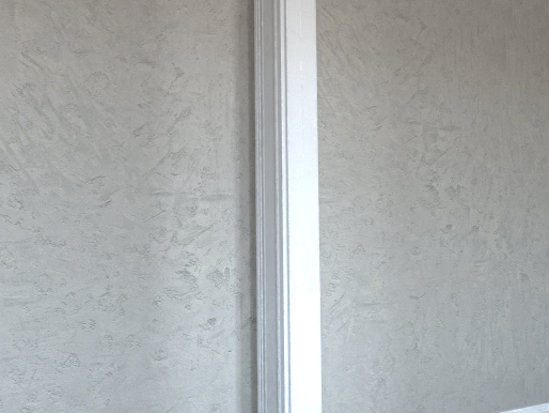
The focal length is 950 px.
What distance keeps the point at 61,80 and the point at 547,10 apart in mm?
3381

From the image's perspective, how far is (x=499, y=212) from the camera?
5.58 metres

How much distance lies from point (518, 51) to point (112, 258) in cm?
300

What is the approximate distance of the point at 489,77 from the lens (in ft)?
18.3

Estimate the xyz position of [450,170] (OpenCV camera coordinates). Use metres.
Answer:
(1.00, -0.20, 5.33)

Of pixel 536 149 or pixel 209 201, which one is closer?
pixel 209 201

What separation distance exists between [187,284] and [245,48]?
115cm

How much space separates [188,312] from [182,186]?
56 centimetres

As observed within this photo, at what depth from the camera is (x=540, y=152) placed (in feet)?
19.2

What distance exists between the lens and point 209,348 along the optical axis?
433 centimetres

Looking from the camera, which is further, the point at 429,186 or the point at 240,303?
the point at 429,186

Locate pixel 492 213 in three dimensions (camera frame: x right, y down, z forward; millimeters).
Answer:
(1285, 40, 5541)

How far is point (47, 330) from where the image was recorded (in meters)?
3.88

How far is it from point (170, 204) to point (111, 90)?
1.87 feet

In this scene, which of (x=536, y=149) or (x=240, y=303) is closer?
(x=240, y=303)

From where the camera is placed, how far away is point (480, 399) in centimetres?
542

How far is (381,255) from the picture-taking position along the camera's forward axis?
4.99m

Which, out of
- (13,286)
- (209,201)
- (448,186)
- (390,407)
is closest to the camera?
(13,286)

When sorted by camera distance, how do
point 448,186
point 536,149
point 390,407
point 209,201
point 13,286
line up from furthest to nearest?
point 536,149, point 448,186, point 390,407, point 209,201, point 13,286

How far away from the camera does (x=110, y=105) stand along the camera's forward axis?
4065 mm

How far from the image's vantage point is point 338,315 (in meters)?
4.80

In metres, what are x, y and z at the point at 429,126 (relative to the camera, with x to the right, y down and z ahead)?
(0.87, -0.44, 5.25)

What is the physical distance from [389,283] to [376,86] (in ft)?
3.43
